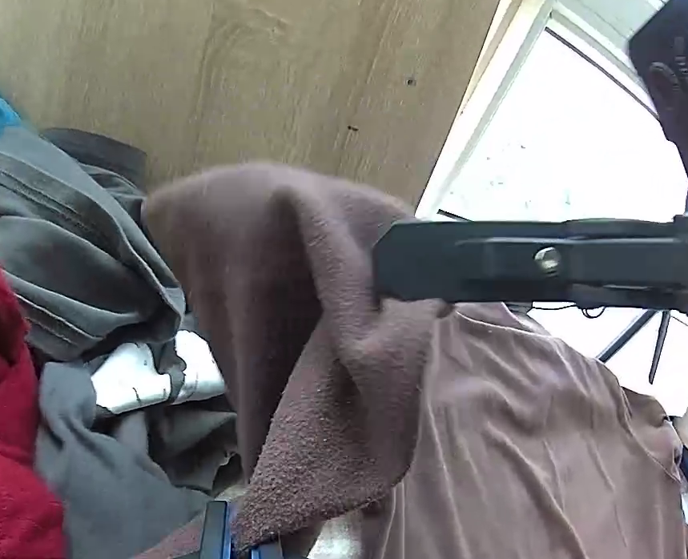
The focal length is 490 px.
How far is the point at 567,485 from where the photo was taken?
383 mm

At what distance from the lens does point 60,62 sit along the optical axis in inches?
11.53

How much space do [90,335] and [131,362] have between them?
0.078 ft

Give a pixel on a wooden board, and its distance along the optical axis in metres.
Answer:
[169, 4], 0.291 metres

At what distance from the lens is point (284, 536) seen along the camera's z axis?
9.4 centimetres

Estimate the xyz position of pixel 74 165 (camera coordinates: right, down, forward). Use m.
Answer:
(-0.134, -0.065, 0.224)

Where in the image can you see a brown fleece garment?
(364,391)

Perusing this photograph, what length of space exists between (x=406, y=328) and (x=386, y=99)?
12.28 inches

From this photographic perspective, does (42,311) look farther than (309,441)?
Yes

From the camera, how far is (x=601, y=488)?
404mm

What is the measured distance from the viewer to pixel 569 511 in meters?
0.363

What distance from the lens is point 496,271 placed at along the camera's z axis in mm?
95

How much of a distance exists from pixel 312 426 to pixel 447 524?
9.72 inches

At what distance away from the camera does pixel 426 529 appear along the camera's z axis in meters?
0.291

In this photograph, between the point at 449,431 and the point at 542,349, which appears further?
the point at 542,349

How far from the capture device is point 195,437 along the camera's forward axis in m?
0.216

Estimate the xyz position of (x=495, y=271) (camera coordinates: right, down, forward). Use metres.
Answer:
(0.030, -0.002, 0.095)

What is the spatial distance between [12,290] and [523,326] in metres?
0.448

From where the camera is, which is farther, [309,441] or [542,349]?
[542,349]
